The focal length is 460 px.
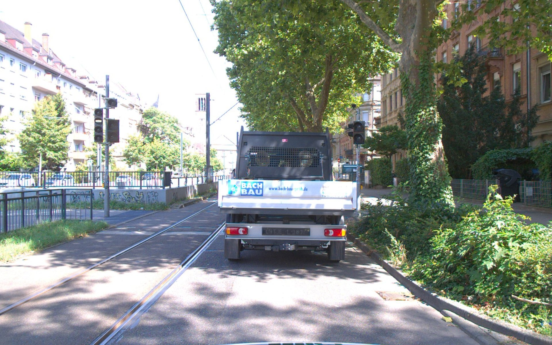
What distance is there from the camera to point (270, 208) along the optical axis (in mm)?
6822

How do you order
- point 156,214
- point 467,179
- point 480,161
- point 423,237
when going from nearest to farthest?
point 423,237, point 156,214, point 480,161, point 467,179

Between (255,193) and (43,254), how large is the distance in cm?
456

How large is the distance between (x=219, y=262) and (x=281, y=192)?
1.93 meters

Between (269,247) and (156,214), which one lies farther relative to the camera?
(156,214)

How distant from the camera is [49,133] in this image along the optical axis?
44118mm

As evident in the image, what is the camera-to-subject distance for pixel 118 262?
7.87 meters

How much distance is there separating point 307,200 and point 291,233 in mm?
749

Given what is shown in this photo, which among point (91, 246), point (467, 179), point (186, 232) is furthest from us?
point (467, 179)

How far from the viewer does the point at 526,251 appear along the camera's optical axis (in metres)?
5.07

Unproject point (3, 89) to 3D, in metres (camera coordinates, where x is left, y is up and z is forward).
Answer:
(32.58, 8.95, 54.63)

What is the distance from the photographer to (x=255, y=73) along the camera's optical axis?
23752mm

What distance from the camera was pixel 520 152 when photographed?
2102 cm

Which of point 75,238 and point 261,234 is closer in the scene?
point 261,234

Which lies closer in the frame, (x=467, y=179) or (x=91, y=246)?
(x=91, y=246)

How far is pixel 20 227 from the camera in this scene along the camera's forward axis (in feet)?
40.5

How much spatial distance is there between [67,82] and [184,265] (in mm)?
72647

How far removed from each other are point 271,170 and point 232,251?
2.18 m

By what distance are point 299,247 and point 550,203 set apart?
11.9 meters

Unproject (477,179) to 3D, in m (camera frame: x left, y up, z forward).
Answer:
(-9.25, -0.43, 21.83)

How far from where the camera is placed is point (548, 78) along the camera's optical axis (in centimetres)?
2659

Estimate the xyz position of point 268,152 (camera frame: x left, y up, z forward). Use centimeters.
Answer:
(24, 32, 924)

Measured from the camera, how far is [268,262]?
7831 mm
